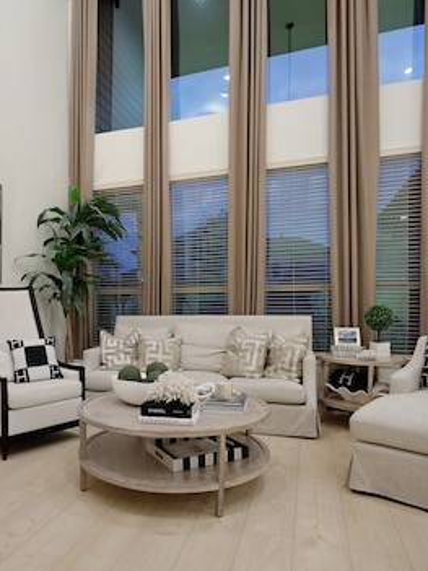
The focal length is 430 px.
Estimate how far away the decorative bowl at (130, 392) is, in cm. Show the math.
Edges: (112, 389), (150, 394)
True size ≈ 21.4 cm
Size in pixels = √((150 − 112)² + (394 − 389)²) = 38 px
Distance = focal length × true size ÷ size in pixels = 430 × 21.4 ÷ 38 = 242.2 cm
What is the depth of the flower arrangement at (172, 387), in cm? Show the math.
Edges: (150, 386), (197, 390)
True size ≈ 23.2 cm
Size in pixels = √((197 − 150)² + (390 − 386)²) = 47 px
Distance = focal length × true size ÷ size in pixels = 430 × 23.2 ÷ 47 = 212.3 cm
